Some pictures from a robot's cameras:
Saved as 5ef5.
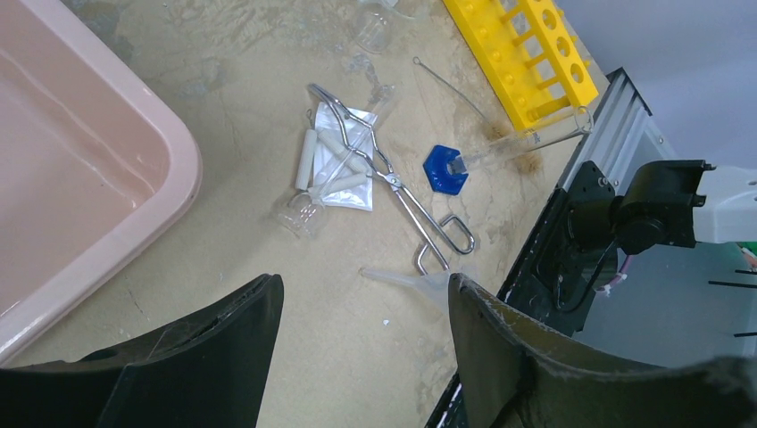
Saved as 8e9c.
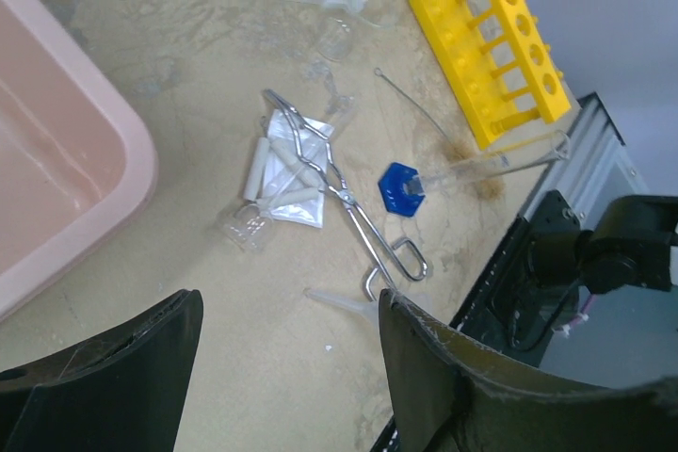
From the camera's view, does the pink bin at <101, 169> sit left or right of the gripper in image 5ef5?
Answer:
left
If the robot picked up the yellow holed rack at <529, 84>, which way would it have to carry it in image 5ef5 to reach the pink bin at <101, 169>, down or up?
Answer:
down
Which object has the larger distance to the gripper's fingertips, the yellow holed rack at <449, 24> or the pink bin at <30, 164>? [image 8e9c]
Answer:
the yellow holed rack
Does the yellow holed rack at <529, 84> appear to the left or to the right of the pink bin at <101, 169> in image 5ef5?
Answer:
right
